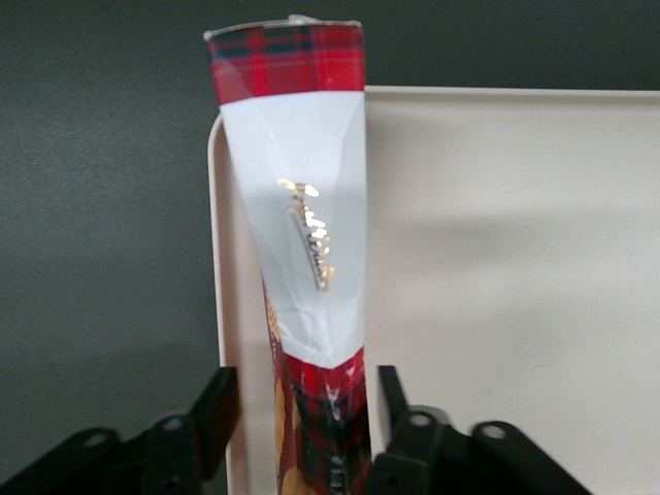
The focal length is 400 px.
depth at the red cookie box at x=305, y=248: 11 cm
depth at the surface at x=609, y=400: 26 cm
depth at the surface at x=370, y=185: 22 cm
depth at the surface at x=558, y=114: 22 cm
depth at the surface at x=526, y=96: 22 cm
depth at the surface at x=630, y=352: 25 cm
